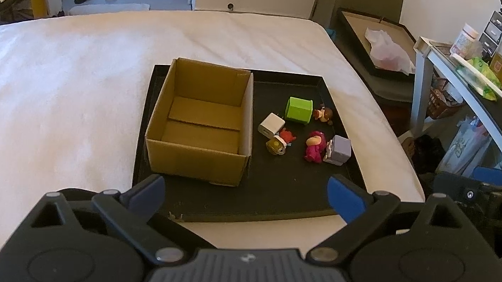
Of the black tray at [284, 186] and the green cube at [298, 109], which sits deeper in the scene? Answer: The green cube is farther.
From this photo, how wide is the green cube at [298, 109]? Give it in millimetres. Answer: Somewhere near 54 millimetres.
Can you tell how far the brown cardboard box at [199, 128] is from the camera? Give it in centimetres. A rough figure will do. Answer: I'd estimate 49 centimetres.
